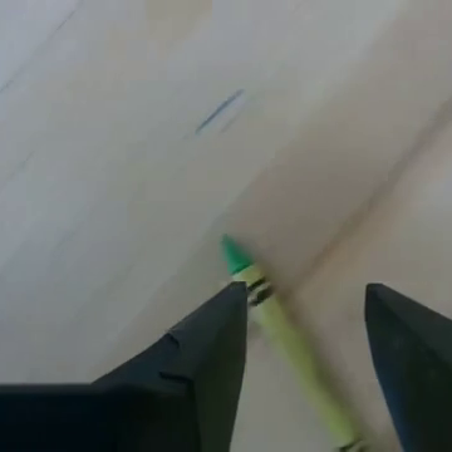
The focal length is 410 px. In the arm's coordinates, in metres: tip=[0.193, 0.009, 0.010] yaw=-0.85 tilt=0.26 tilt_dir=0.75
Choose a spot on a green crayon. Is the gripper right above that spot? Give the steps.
Green crayon: at (286, 345)
Going straight down, the gripper lands at: (302, 280)
Offset right in the picture ≈ -0.005 m
Offset up in the picture ≈ -0.022 m
Picture right, in the arm's axes = (cos(yaw), sin(yaw)) = (cos(-0.85), sin(-0.85)) = (0.660, -0.751)
Picture up, in the arm's axes = (-sin(yaw), cos(yaw)) = (0.751, 0.660)
Move = offset right · picture right + offset up · picture up = -0.005 · (0.660, -0.751) + (-0.022) · (0.751, 0.660) = (-0.020, -0.011) m
Goal = tip + move = (0.193, 0.009) + (-0.020, -0.011) = (0.173, -0.002) m
Length of the move = √((-0.020)² + (-0.011)²) = 0.023 m
Lined up (within 0.02 m)? 0.023 ≥ 0.02, so no
